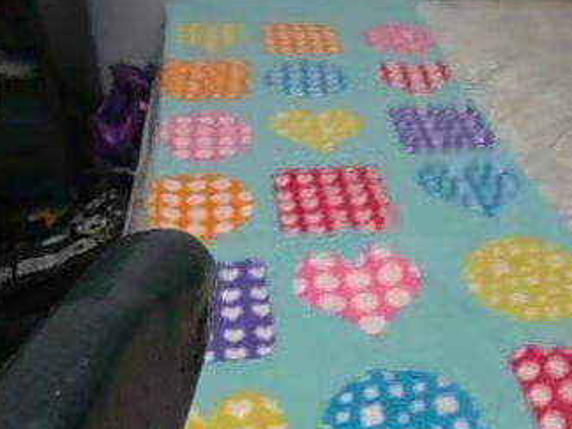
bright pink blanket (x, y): can't see any bright pink blanket
pixel of the blanket: 353,322
